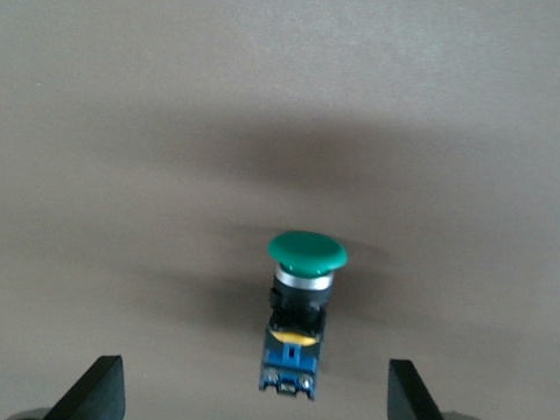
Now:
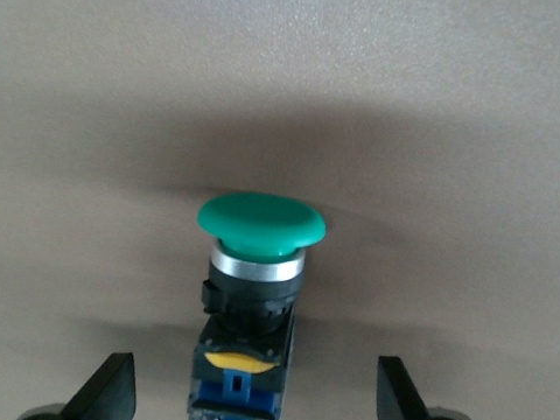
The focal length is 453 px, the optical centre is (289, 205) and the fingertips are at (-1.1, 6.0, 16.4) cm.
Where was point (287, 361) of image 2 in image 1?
[323, 338]
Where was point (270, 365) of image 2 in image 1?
[313, 341]
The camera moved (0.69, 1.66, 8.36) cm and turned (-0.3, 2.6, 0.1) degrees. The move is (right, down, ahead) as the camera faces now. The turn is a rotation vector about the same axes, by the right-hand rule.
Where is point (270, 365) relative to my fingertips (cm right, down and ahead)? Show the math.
In image 1: (313, 341)
Lens distortion: small
With the camera's turn undone = (313, 341) rotated by (0.3, -2.6, -0.1) degrees = (293, 338)
Disparity in y = 338 - 365 = -27 px
Pixels from centre = 338 - 205 = 133 px
Depth = (focal length * move down - pixels from centre * move ahead) / disparity = (453 * 1.66 - 133 * 8.36) / (-27) = (751.98 - 1111.88) / (-27) = -359.9 / (-27) = 13.3 cm
Right of the camera = (x - centre x) * depth / focal length = (270 - 289) * 13.3 / 453 = -0.6 cm
Down from the camera = (y - centre y) * depth / focal length = (365 - 205) * 13.3 / 453 = 4.7 cm
From the fingertips = (right, down, depth) - fingertips = (-0.6, 4.7, 13.3) - (-1.1, 6.0, 16.4) = (0.5, -1.3, -3.1) cm
If I closed now, would that point be between the fingertips? maybe
